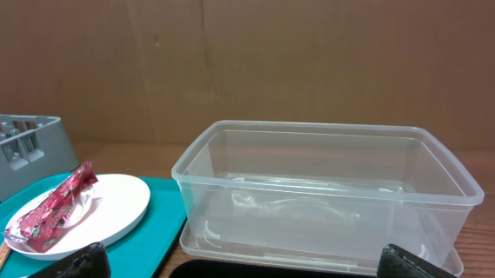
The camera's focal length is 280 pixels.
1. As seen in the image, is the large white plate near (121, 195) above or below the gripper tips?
above
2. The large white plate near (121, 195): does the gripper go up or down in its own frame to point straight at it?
down
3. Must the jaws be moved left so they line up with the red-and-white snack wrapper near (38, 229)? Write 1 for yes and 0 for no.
1
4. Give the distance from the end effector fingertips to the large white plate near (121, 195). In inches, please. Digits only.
16.3
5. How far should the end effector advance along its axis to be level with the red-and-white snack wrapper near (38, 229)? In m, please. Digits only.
0.199
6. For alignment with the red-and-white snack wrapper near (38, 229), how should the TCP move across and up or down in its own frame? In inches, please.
left 9.8 and down 6.0
